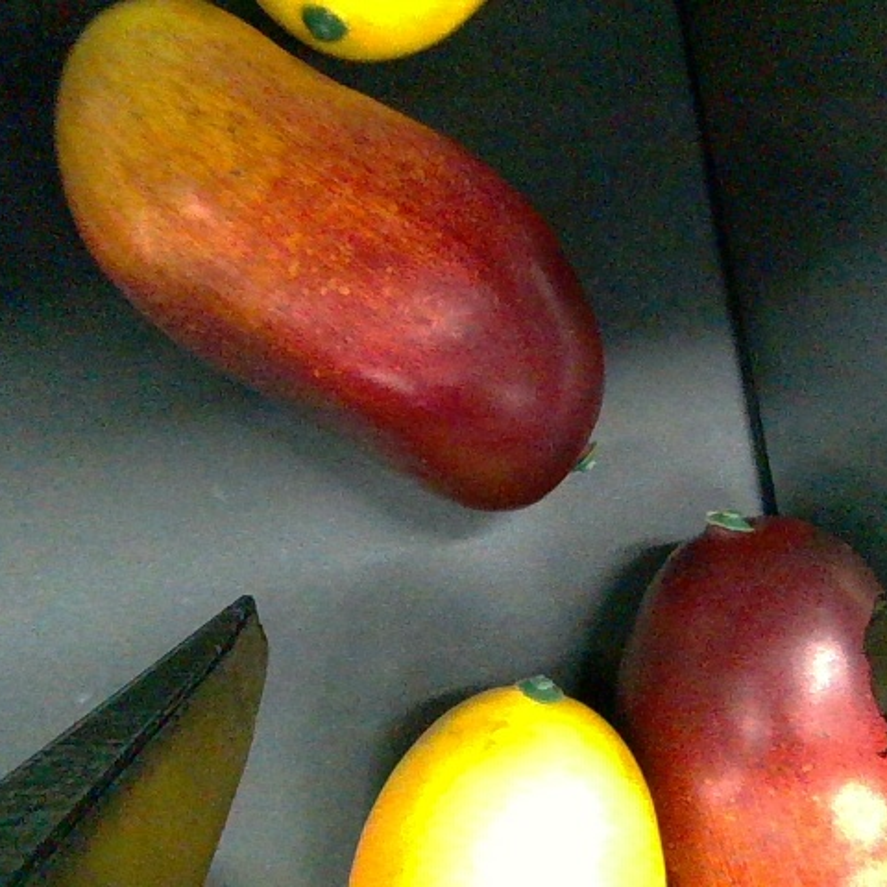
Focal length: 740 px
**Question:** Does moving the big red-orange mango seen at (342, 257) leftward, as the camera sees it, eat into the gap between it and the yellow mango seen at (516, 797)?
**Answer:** No

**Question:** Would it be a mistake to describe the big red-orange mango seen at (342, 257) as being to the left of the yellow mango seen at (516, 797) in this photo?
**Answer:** No

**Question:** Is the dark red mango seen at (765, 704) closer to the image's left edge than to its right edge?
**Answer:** No

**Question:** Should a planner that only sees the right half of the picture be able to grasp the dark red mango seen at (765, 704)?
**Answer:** Yes

